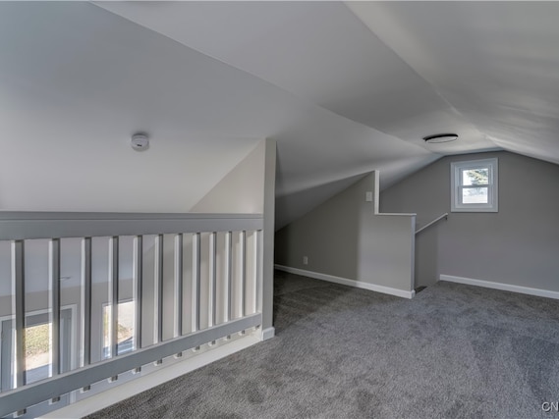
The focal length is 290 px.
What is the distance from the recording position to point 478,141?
363 cm

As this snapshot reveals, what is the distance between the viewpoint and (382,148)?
3.44 m

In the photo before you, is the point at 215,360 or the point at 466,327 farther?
the point at 466,327

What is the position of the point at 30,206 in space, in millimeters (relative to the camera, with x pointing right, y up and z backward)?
(-1820, 21, -2026)

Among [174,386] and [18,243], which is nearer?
[18,243]

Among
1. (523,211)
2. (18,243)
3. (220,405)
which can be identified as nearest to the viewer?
(18,243)

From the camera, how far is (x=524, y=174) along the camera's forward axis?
4.09 m

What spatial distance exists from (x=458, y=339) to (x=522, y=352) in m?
0.41

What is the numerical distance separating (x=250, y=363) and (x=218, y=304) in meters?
1.10

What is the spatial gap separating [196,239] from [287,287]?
2.30 metres

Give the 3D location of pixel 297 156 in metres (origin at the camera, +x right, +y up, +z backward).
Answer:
(0.17, 0.54, -2.93)

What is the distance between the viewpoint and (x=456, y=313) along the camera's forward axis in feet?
10.4

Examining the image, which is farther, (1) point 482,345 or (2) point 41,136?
(1) point 482,345

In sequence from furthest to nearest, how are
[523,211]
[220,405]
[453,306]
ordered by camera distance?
[523,211]
[453,306]
[220,405]

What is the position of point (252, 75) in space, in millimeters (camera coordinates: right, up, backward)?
(-167, 826, -1762)

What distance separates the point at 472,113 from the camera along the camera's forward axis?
92.6 inches

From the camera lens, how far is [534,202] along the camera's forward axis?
158 inches

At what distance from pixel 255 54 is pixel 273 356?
2.03 m

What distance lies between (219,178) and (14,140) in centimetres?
153

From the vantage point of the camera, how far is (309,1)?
3.95ft

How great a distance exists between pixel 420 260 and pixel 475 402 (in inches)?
139

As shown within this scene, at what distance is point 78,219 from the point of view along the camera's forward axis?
147cm

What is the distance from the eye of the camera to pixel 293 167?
3.11m
